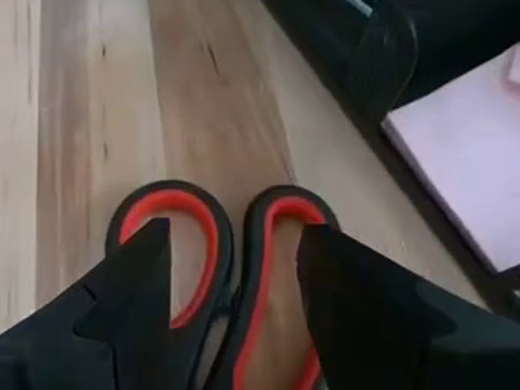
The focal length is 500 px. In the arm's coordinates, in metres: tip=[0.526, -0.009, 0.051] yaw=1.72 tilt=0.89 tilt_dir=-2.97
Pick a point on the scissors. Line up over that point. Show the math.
Scissors: pixel (221, 276)
Spot straight below the gripper: (233, 285)
Gap right in the image ≈ -0.004 m
Gap up in the image ≈ 0.003 m
Image right, in the arm's axes = (cos(yaw), sin(yaw)) = (cos(1.72), sin(1.72)) = (-0.149, 0.989)
Image up, in the arm's axes = (-sin(yaw), cos(yaw)) = (-0.989, -0.149)
Move = gap right × image right + gap up × image up = -0.004 × (-0.149, 0.989) + 0.003 × (-0.989, -0.149) = (-0.002, -0.004) m
Goal = tip + move = (0.526, -0.009) + (-0.002, -0.004) = (0.524, -0.013) m
Length of the move = √((-0.002)² + (-0.004)²) = 0.004 m
Lined up before moving (within 0.02 m)? 0.004 < 0.02, so yes
